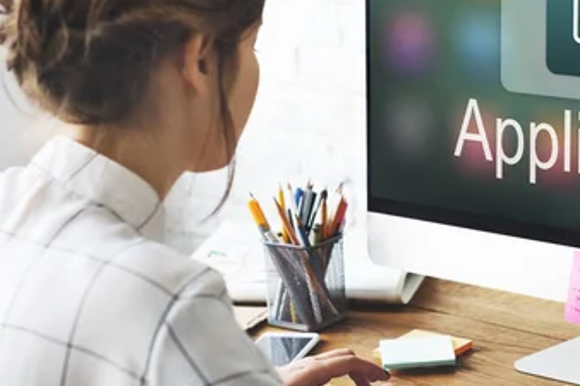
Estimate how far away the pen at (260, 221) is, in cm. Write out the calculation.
Edges: (250, 195), (273, 242)
Physical size across the line of sight ≈ 6.0 cm
Size in pixels = sqrt((273 - 250)^2 + (242 - 195)^2) = 52 px
Focal length ≈ 1510 px
Depth = focal length * physical size / size in pixels = 1510 * 6.0 / 52 = 174.2 cm
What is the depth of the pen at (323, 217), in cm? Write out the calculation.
Edges: (324, 189), (322, 239)
Physical size across the line of sight ≈ 5.8 cm
Size in pixels = sqrt((324 - 322)^2 + (239 - 189)^2) = 50 px
Depth = focal length * physical size / size in pixels = 1510 * 5.8 / 50 = 175.2 cm
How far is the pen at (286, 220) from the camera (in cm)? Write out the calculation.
Edges: (278, 188), (295, 245)
Physical size across the line of sight ≈ 6.9 cm
Size in pixels = sqrt((295 - 278)^2 + (245 - 188)^2) = 59 px
Depth = focal length * physical size / size in pixels = 1510 * 6.9 / 59 = 176.6 cm
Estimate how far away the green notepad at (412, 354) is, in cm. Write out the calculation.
Edges: (380, 355), (453, 349)
Physical size across the line of sight ≈ 8.0 cm
Size in pixels = sqrt((453 - 380)^2 + (355 - 349)^2) = 73 px
Depth = focal length * physical size / size in pixels = 1510 * 8.0 / 73 = 165.5 cm
